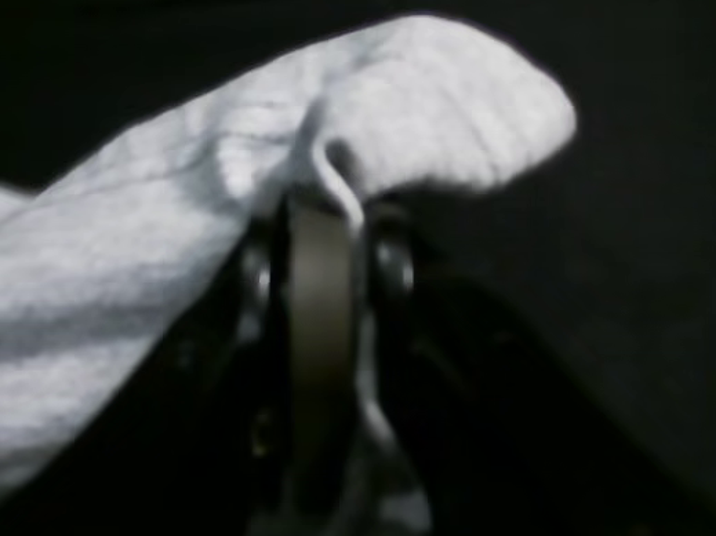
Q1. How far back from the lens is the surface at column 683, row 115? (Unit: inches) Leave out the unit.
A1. 14.4

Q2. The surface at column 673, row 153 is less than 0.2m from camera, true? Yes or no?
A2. No

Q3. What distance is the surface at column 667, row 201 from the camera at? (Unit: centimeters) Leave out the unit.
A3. 35.1

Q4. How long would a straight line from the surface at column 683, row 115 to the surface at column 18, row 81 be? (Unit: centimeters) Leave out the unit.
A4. 31.7

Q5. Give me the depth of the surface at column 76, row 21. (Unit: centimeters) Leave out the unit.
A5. 36.2

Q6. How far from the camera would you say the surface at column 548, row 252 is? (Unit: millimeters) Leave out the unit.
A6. 339

